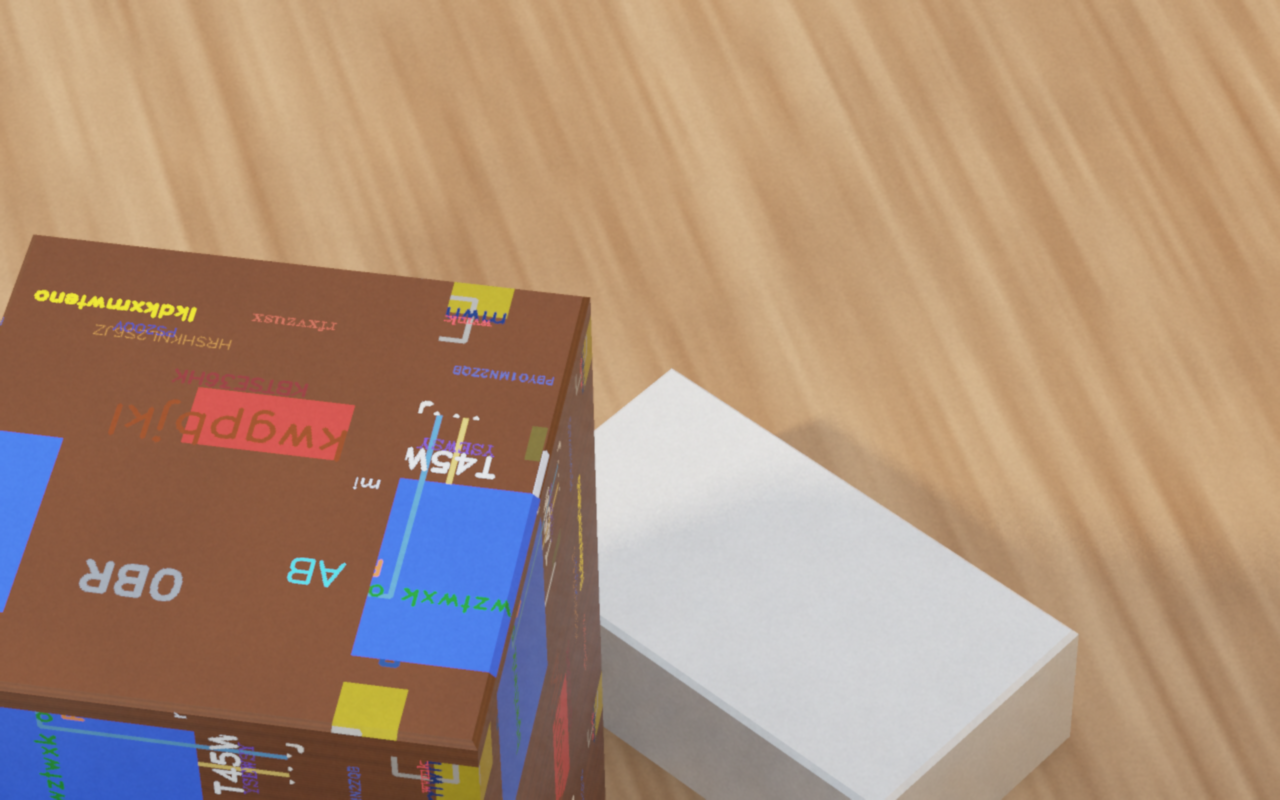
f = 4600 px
[request] What's the distance from my viewpoint to the box at pixel (803,624)? Report lengths in centimetres.
[reply] Roughly 65.4 centimetres
[request] At what distance from the camera does pixel (619,756) appear? Report lengths in centimetres.
[reply] Roughly 67.0 centimetres
[request] Please compare pixel (1109,106) and pixel (225,608) and say which is nearer to the camera.
[reply] Pixel (225,608)
[request] If I drew a straight line from pixel (1005,748) to the box at pixel (803,624), how long would it be? Report lengths in centimetres.
[reply] Roughly 3.4 centimetres
